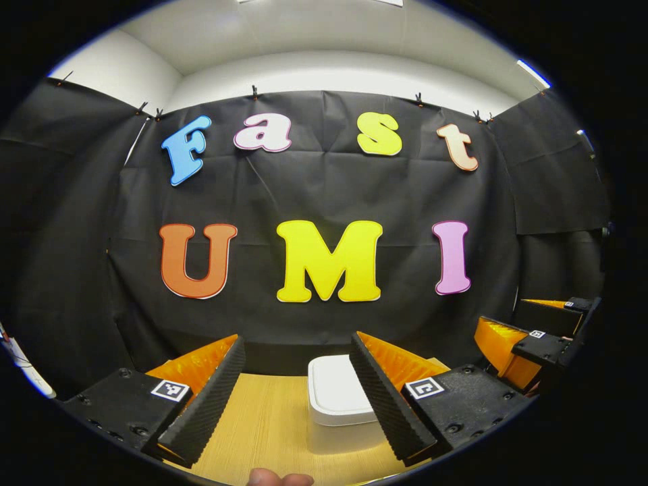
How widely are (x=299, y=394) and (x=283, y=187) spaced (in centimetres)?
68.6

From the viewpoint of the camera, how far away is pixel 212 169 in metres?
0.59

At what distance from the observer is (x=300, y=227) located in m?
0.60

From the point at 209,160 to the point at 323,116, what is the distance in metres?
0.43

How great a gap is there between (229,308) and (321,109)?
81.6 cm

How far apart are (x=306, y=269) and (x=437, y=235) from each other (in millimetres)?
435

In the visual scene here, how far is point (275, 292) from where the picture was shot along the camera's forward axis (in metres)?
0.58

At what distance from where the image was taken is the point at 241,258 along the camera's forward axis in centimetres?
57.5

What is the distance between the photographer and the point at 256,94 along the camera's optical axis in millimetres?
629

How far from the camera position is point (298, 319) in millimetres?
586

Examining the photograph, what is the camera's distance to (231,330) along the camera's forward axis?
55.6 centimetres

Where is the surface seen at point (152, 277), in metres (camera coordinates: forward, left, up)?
(0.527, 0.547, -0.124)

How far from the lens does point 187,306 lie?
541 mm

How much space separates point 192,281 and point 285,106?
2.482 feet

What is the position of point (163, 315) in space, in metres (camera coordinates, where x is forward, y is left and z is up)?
(0.525, 0.517, -0.271)

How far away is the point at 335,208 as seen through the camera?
61.6cm

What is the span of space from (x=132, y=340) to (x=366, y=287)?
2.911 feet

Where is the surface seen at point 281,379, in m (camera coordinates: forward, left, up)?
(0.544, 0.122, -0.486)
